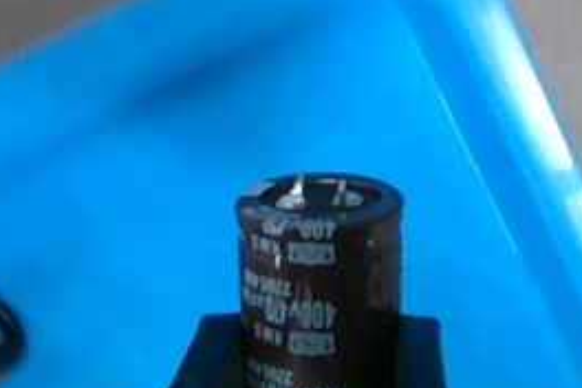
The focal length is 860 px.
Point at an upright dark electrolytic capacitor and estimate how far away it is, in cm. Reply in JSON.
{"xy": [316, 309], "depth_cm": 13.9}
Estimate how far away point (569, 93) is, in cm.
24.1
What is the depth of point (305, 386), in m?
0.141
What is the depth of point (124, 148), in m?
0.236
